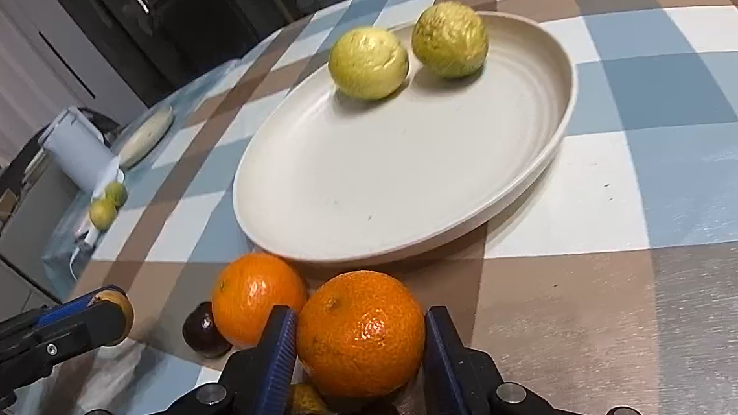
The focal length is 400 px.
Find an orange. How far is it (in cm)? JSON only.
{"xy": [359, 327], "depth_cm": 10.6}
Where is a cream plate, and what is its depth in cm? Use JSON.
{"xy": [338, 178], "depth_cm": 22.1}
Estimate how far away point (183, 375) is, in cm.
18.6
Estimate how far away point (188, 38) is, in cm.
200.3
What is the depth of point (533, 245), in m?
0.142
